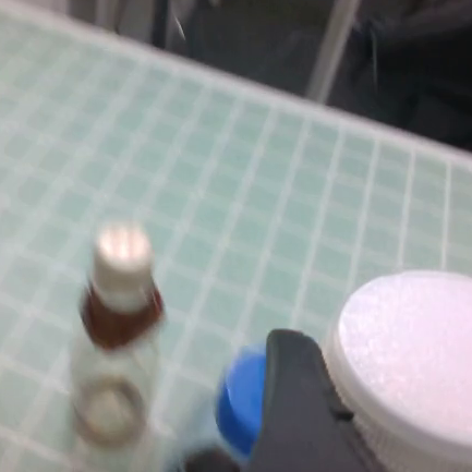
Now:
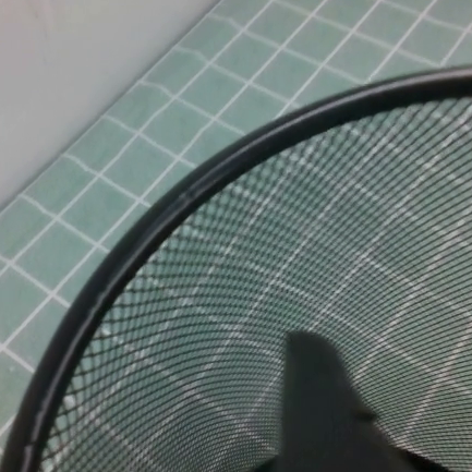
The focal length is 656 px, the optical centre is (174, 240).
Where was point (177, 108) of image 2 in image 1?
out of view
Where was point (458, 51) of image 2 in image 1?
out of view
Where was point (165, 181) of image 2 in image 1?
out of view
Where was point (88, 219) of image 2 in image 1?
out of view
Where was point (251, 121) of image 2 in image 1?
out of view
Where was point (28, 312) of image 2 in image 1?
out of view
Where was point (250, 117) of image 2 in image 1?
out of view
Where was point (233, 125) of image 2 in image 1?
out of view
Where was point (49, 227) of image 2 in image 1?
out of view
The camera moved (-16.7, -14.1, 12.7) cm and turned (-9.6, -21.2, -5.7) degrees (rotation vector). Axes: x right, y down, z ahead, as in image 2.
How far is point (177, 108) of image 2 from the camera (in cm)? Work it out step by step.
In image 1: out of view, so can't triangulate
Depth by eye: about 51.6 cm
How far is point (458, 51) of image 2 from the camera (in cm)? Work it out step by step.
In image 1: out of view, so can't triangulate
Depth by eye: about 51.6 cm
